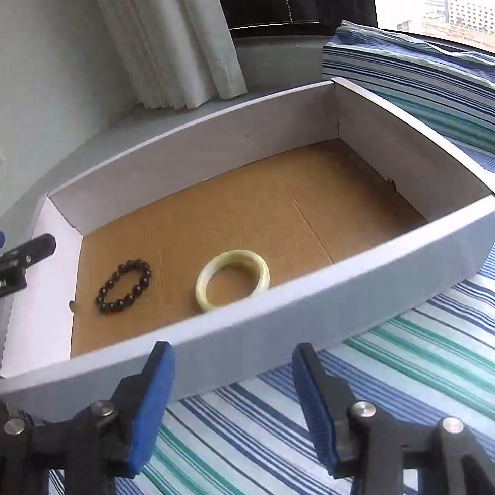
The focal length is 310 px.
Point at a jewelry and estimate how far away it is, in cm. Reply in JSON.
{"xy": [134, 264], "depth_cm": 38.2}
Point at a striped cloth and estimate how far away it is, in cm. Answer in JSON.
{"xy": [235, 490], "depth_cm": 20.0}
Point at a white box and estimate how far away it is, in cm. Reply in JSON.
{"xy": [235, 342], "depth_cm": 20.5}
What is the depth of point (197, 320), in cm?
19.4
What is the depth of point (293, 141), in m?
0.439
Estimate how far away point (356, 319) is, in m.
0.229
